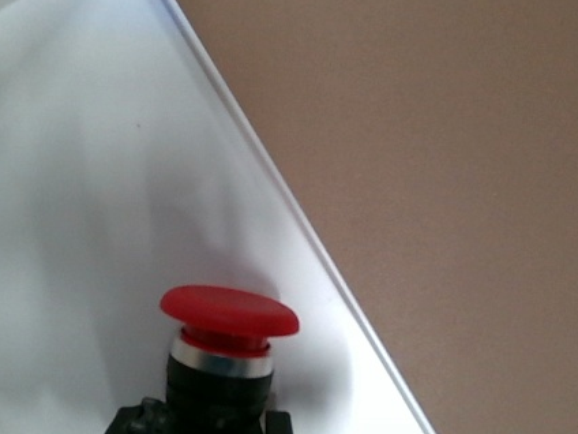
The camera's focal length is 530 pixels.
(1) Verify: the point at [300, 302] has smaller depth from the camera than the point at [382, 202].
Solution: yes
(2) Verify: the point at [292, 141] has smaller depth from the camera than the point at [15, 183].
Solution: no
(3) Verify: the point at [111, 277] has smaller depth from the camera than the point at [389, 70].
Solution: yes
(4) I want to know how far the point at [258, 212] is from the camera. Give it in inches.
Solution: around 6.6 in
(5) If I drew a straight line from the point at [258, 212] to the point at [389, 70], how long would it be? Give it in inches.
Solution: around 2.9 in
